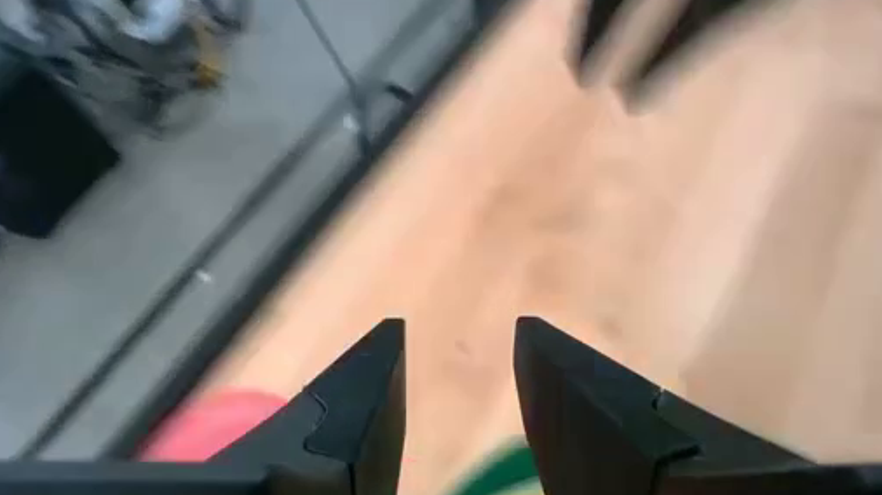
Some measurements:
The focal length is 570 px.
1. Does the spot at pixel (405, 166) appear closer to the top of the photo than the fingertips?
Yes
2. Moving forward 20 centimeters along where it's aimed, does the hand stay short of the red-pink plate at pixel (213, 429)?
Yes
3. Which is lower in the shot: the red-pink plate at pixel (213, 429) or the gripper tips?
The red-pink plate at pixel (213, 429)
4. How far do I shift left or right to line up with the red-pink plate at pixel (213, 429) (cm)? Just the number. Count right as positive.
-14.8
